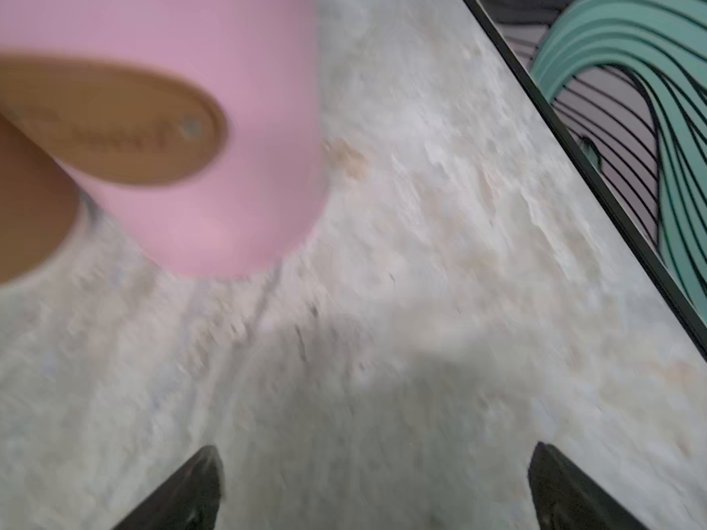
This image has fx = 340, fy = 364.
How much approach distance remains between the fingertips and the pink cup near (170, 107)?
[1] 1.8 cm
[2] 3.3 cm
2
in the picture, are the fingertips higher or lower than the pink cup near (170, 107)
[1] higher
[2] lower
2
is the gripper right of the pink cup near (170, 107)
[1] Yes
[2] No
1
